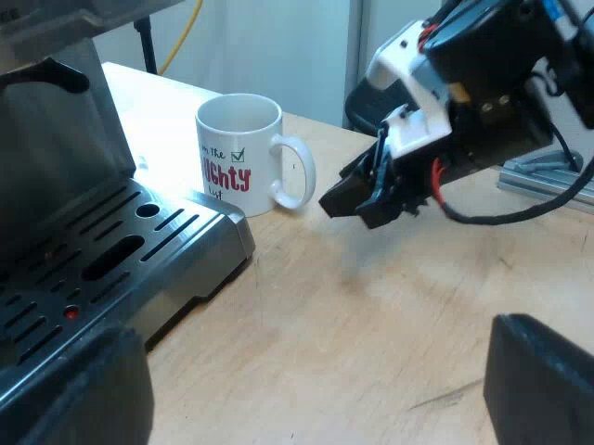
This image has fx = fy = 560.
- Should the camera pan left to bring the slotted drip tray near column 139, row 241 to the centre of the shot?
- Yes.
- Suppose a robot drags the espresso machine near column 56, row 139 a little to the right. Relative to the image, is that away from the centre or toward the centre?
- Toward the centre.
